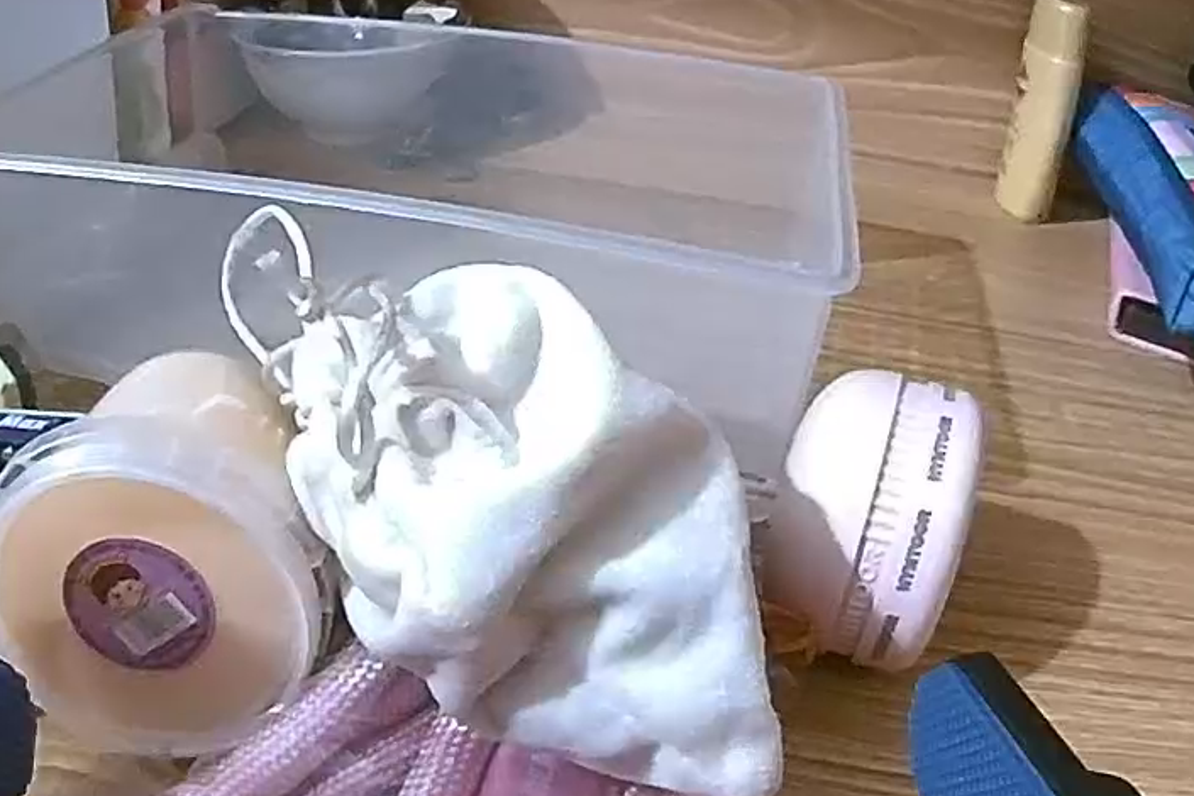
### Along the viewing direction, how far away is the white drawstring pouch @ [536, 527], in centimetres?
14.2 cm.

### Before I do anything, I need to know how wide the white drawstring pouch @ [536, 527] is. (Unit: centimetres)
5.6 cm.

